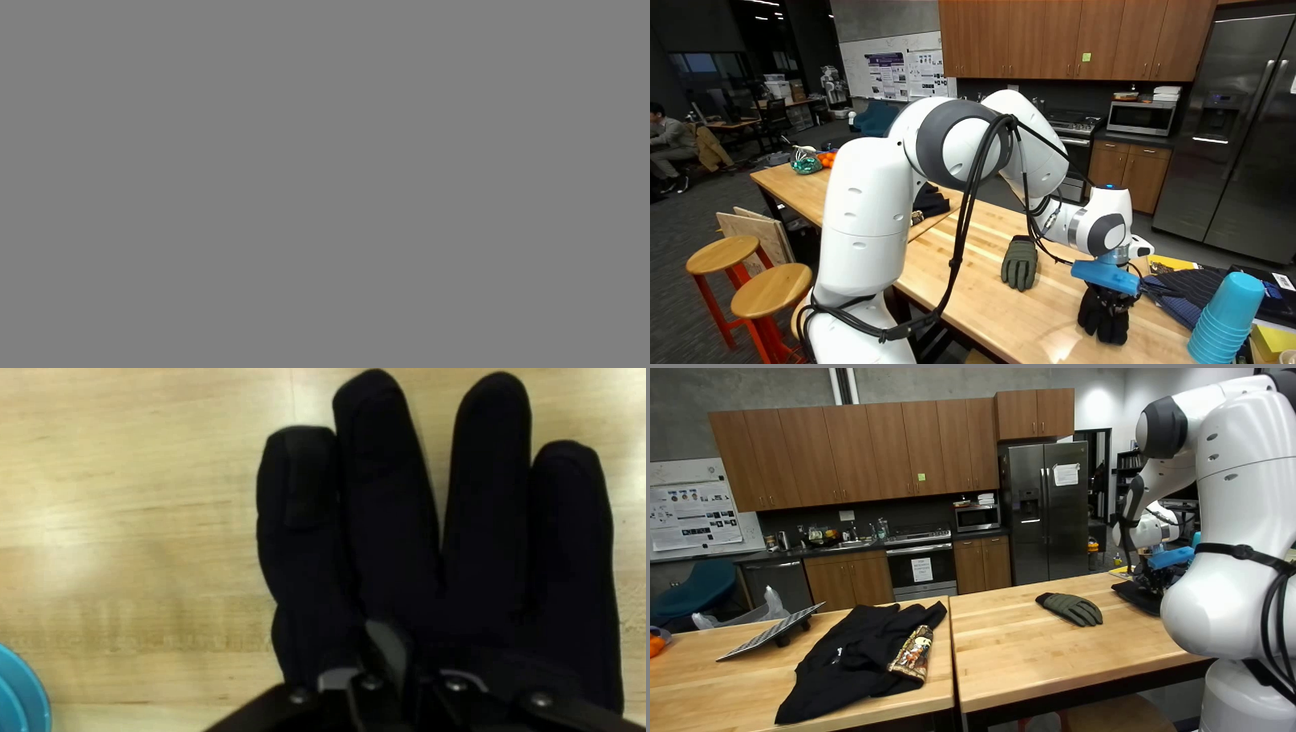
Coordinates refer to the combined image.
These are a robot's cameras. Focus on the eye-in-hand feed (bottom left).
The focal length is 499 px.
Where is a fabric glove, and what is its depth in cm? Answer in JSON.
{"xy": [487, 542], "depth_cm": 16.2}
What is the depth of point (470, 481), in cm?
16.2
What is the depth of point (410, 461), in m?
0.163
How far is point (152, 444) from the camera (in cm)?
20.7
